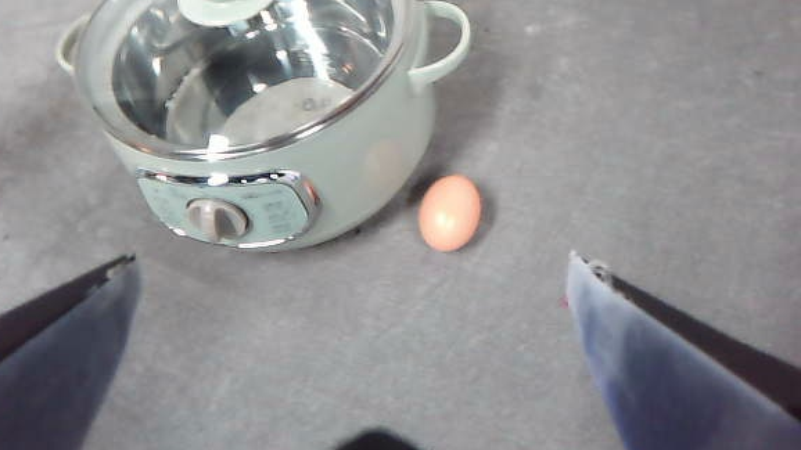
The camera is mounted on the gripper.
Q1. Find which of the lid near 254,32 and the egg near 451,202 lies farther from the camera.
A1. lid

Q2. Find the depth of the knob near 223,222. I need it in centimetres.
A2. 39.6

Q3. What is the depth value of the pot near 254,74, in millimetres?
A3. 543

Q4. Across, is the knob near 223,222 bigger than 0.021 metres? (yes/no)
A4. Yes.

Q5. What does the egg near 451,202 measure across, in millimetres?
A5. 43

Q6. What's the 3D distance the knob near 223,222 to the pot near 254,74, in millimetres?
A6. 185

